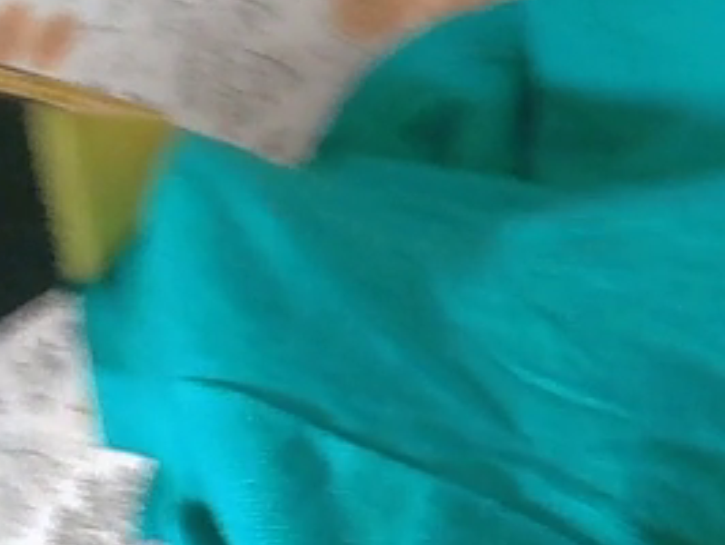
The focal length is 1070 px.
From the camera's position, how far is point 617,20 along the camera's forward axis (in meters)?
0.281

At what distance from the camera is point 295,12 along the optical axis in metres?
0.391

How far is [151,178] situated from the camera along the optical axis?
8.76 inches

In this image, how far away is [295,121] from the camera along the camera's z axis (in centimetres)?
37.1

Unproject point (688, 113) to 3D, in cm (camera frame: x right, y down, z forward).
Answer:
(8.0, -3.9, 26.1)

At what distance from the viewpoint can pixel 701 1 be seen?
0.271 meters

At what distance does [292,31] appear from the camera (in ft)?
1.274

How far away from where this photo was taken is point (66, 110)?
0.201m

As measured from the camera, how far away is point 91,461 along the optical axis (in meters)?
0.369

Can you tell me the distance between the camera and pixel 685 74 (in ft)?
0.869

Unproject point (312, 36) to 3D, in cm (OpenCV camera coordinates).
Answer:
(-1.7, -8.2, 38.1)
